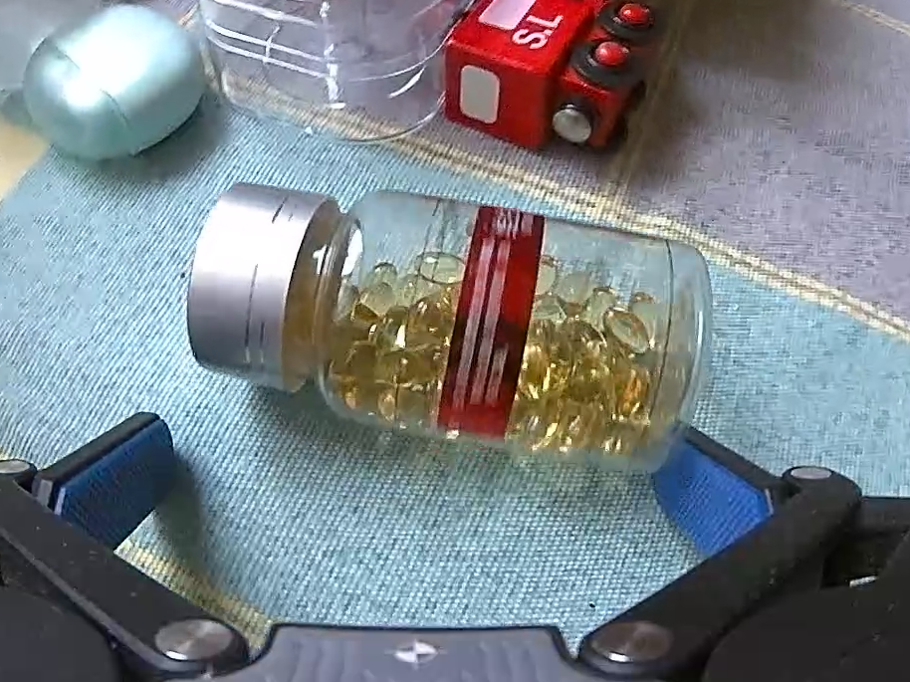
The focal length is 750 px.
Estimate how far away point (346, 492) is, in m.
0.148
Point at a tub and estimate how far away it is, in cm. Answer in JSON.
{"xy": [341, 10], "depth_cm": 17.7}
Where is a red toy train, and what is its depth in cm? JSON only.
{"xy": [541, 70], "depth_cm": 17.8}
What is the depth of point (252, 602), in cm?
13.4
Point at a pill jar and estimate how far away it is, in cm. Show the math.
Location: (456, 329)
Opposite edges: (191, 273), (708, 364)
Span in pixels = sqrt((708 - 191)^2 + (364 - 273)^2) = 525 px
Physical span ≈ 9.4 cm
Distance from the camera = focal length * physical span / span in pixels = 750 * 9.4 / 525 = 13.4 cm
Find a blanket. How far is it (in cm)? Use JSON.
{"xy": [839, 269], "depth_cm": 18.0}
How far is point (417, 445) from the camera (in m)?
0.154
